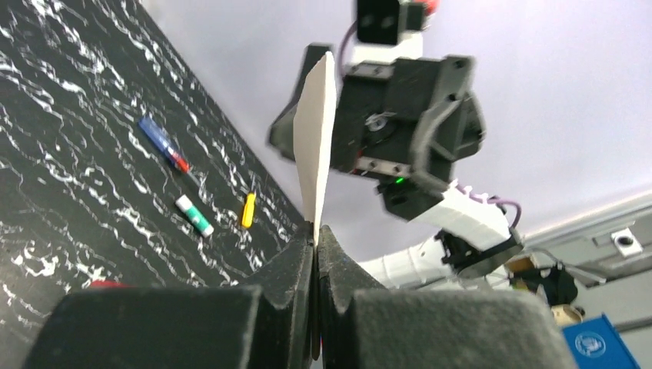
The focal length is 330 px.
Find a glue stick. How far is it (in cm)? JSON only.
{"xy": [184, 204], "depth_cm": 58.1}
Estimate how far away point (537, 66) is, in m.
0.655
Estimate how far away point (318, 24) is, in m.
0.735
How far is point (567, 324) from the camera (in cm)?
242.8
